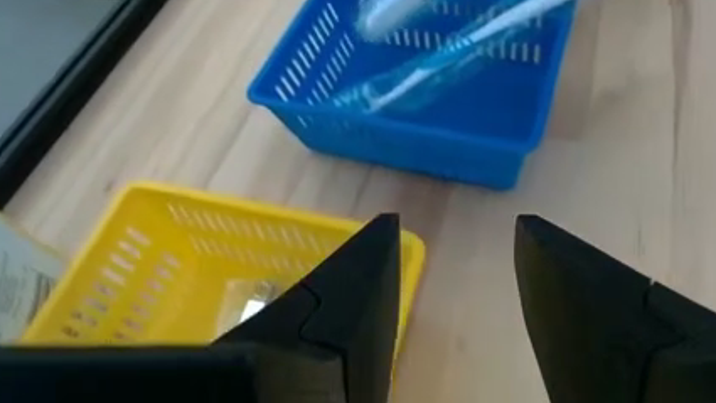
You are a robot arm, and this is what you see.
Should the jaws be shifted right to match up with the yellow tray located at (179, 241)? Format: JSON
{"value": false}

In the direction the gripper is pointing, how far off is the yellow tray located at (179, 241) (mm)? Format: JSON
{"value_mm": 150}

